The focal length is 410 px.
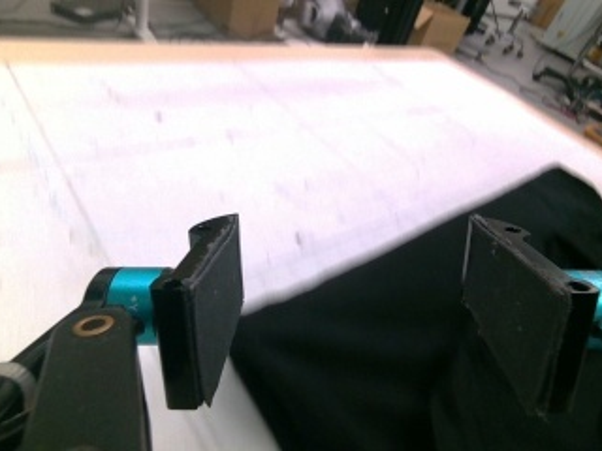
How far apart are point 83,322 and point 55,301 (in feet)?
0.479

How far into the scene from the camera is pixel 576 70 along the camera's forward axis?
3.526 meters

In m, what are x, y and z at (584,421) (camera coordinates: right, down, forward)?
(0.145, 0.101, 0.203)

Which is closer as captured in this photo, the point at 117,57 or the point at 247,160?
the point at 247,160

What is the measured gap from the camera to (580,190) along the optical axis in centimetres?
39.4

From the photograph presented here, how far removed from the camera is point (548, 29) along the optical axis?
3.767 metres

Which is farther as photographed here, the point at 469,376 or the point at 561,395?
the point at 469,376

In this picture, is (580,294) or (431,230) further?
(431,230)

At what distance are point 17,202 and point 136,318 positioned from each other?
0.195 meters

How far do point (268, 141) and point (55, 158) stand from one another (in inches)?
5.90

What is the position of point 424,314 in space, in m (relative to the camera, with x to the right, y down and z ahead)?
(0.070, 0.051, 0.230)

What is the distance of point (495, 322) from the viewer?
8.6 centimetres

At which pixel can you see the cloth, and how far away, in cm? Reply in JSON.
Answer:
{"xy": [403, 346], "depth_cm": 21.1}

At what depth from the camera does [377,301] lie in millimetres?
228

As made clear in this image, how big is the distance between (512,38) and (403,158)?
413.5 cm

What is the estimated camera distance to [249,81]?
408mm

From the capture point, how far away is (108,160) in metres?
0.267

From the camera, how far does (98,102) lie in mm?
314
